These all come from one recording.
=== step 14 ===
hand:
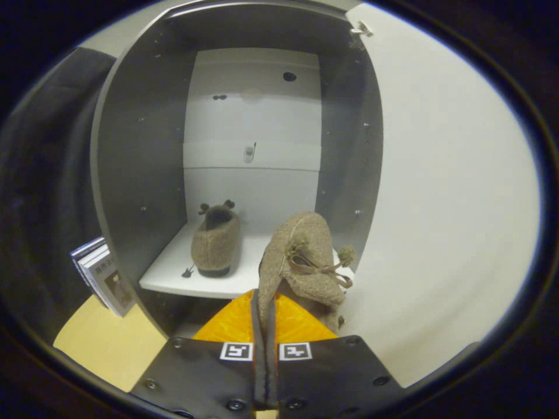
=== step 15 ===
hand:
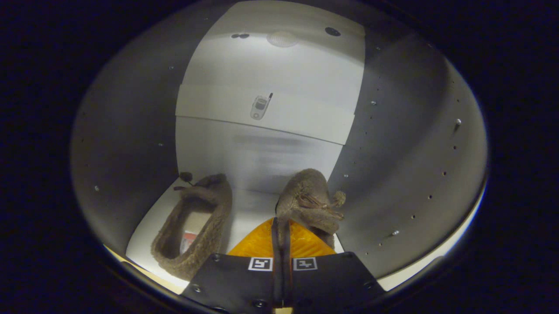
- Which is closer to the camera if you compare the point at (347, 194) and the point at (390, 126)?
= point at (390, 126)
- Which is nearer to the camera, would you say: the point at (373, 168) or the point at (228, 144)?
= point at (373, 168)
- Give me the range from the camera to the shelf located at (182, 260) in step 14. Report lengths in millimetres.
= 277
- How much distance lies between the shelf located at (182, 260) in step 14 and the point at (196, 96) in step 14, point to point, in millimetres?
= 449
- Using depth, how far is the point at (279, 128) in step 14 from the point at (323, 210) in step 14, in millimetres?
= 255
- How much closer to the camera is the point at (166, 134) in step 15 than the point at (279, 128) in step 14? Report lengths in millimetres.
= 240
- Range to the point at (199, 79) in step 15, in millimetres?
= 184
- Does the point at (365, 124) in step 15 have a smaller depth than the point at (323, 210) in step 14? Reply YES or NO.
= YES.
